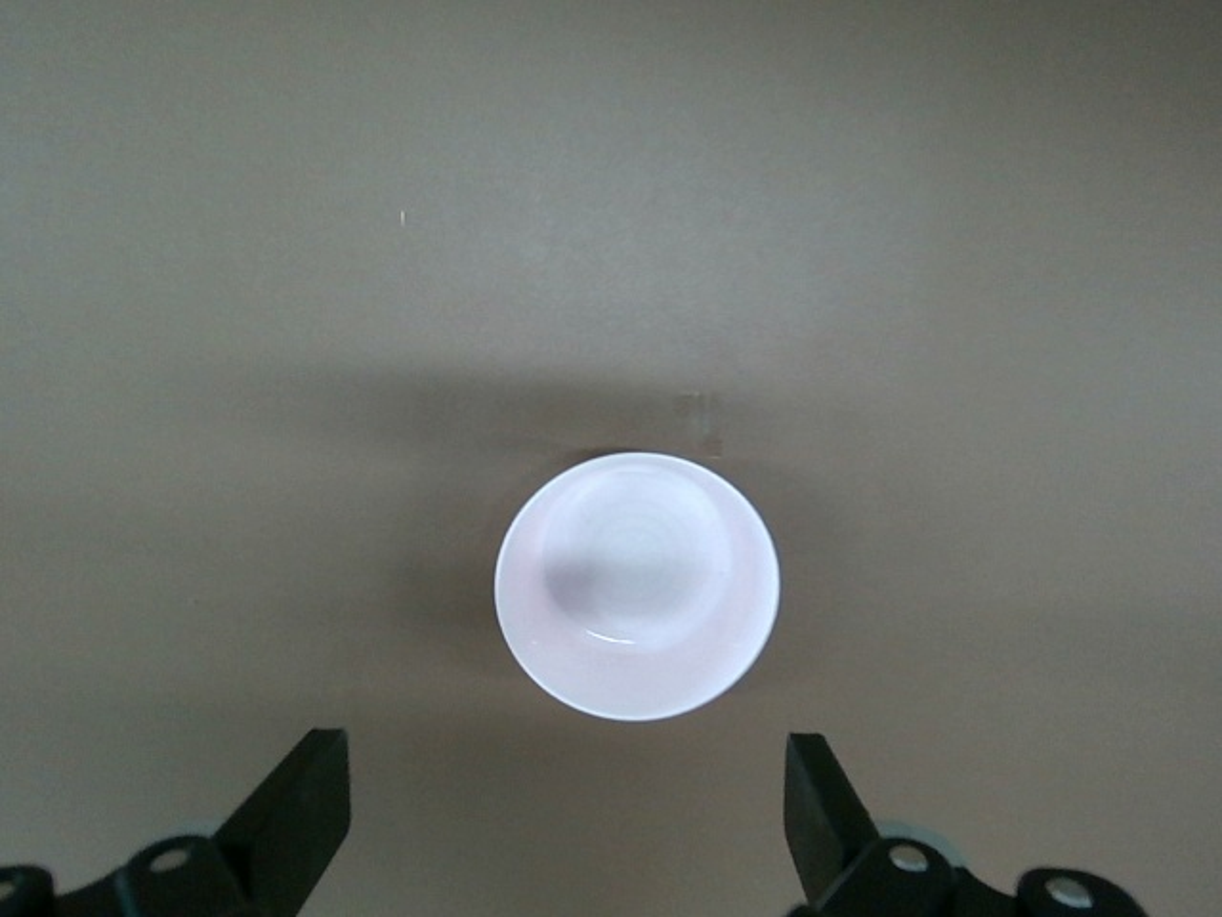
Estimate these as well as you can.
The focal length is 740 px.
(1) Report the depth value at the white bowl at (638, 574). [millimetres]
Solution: About 355 millimetres
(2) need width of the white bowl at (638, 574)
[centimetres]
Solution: About 12.1 centimetres
